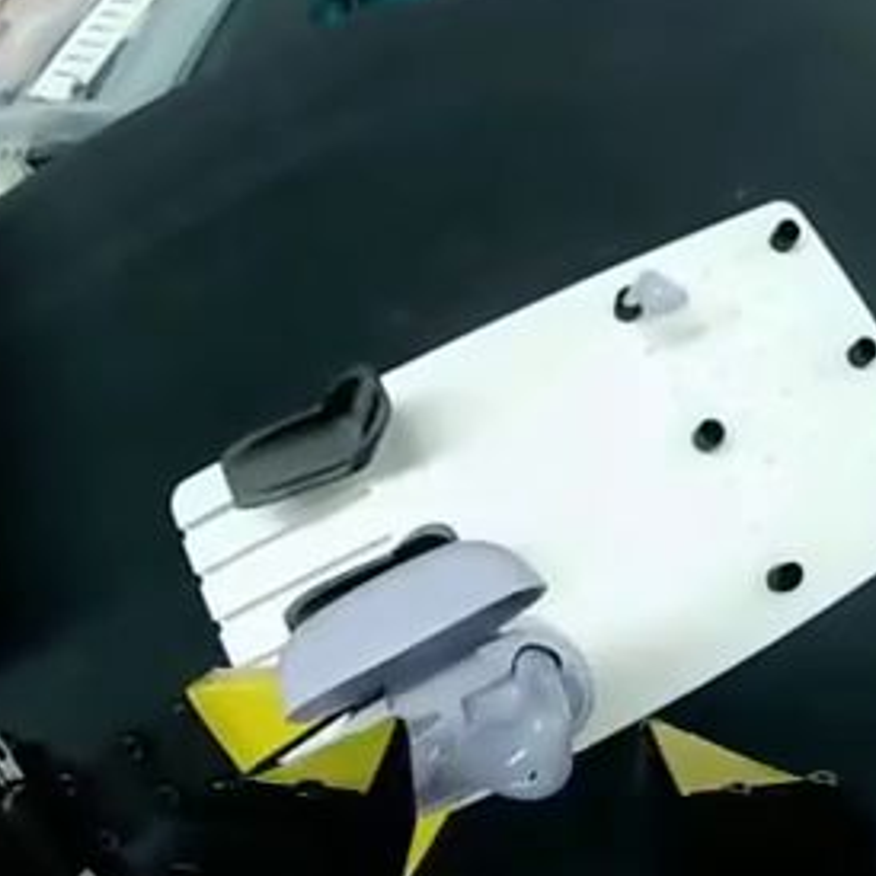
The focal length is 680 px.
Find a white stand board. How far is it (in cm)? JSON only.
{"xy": [545, 430], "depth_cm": 25.2}
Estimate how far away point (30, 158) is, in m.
0.460
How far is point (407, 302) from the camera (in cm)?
27.3
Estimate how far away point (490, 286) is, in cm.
27.4
